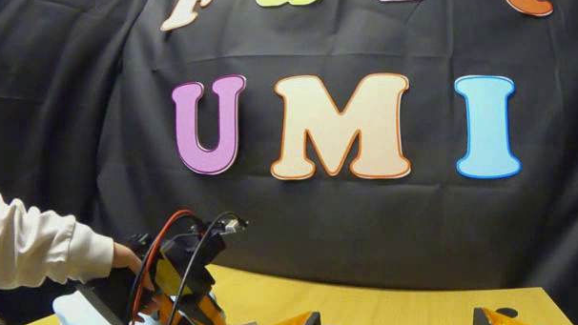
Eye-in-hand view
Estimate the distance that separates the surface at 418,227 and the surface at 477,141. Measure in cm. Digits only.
29.7
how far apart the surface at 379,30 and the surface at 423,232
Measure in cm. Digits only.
69.5
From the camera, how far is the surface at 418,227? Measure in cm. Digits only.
69.6
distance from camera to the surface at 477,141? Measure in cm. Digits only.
65.5
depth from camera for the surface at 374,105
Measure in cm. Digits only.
78.9
